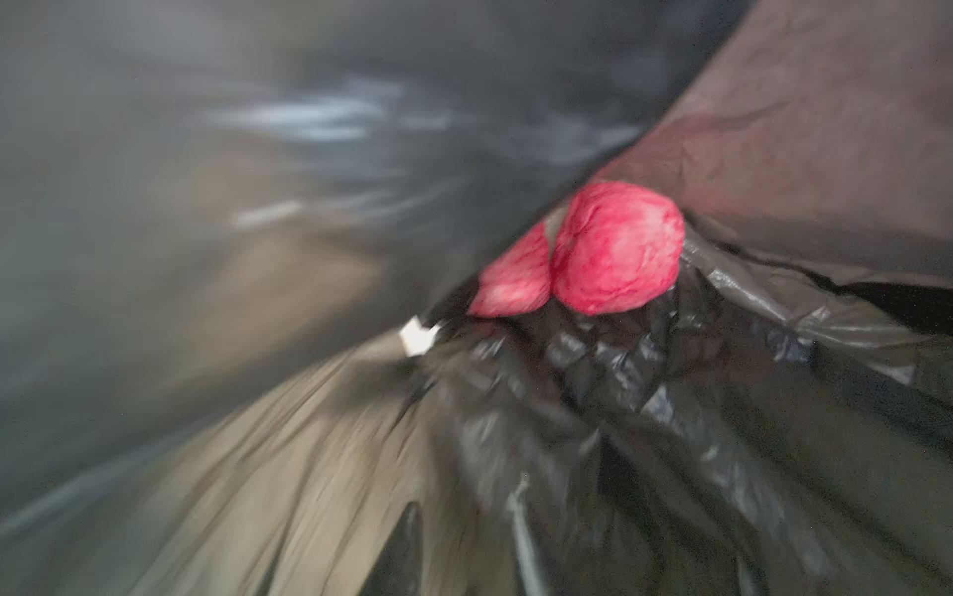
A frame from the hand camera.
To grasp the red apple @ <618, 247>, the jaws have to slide right.
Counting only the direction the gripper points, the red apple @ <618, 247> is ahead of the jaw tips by 0.111 metres.
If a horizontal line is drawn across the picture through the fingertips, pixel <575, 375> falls above it.
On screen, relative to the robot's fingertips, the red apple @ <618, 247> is higher.
